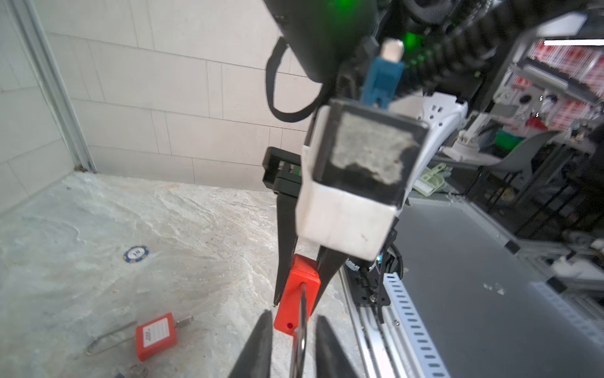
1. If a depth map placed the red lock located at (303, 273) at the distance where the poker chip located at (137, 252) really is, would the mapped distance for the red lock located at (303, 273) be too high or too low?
too high
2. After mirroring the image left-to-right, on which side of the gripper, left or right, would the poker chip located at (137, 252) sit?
right
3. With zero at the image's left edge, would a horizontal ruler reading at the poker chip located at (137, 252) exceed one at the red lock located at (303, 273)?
no
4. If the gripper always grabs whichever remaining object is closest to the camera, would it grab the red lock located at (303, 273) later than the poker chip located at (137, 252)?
no
